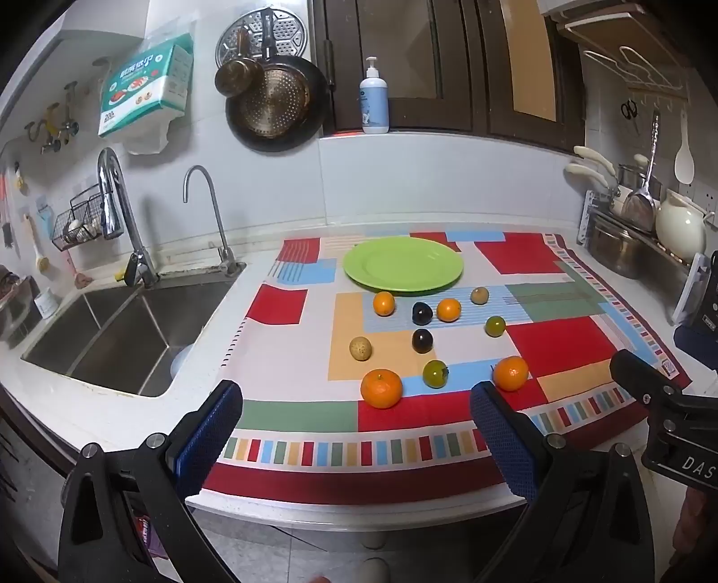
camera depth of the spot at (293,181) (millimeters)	561
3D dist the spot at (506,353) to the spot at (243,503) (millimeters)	333
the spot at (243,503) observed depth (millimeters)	177
